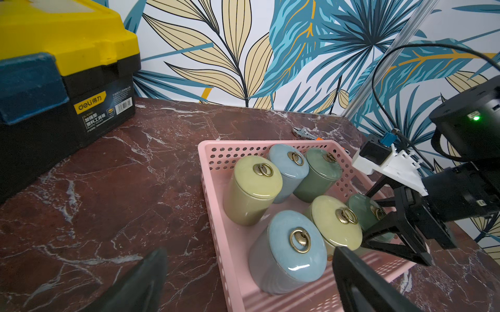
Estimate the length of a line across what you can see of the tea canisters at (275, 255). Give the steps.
Physical size ≈ 11.1 cm
Endpoints: (249, 268), (321, 235)
Size in the image = √((321 − 249)² + (268 − 235)²) = 79 px
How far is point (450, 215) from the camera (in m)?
0.22
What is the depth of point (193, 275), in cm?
23.4
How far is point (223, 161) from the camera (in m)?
0.33
